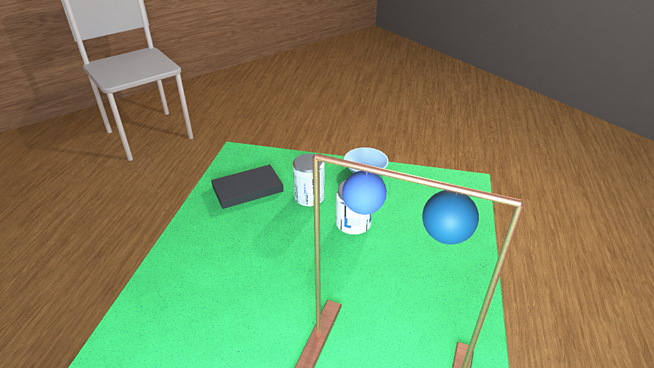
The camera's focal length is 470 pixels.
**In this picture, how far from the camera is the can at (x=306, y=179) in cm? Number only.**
107.0

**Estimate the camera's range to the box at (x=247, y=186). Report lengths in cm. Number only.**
114.8

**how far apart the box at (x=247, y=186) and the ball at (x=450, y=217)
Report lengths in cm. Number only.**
70.1

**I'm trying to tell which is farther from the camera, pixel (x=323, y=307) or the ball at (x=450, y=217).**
pixel (x=323, y=307)

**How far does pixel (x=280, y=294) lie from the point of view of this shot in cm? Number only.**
91.9

